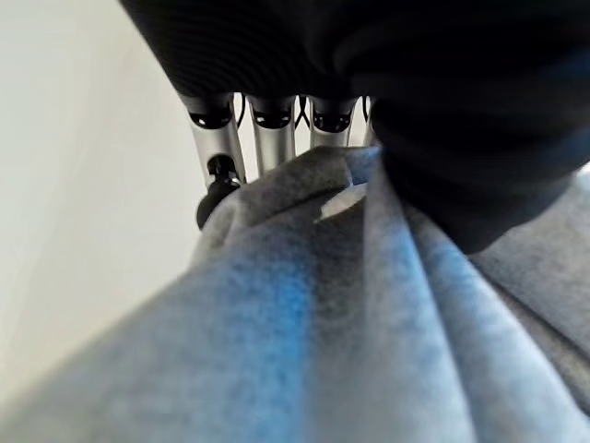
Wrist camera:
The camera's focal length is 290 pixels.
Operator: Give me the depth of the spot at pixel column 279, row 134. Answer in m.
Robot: 0.131 metres
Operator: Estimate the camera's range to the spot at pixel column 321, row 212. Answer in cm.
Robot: 9.4 centimetres
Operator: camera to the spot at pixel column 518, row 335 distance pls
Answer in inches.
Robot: 2.4 inches
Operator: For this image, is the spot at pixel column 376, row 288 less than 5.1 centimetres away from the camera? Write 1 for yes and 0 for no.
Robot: 0
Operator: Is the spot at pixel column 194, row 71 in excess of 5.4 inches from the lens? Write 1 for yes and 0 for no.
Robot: 0
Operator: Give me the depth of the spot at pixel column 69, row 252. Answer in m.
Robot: 0.494 metres
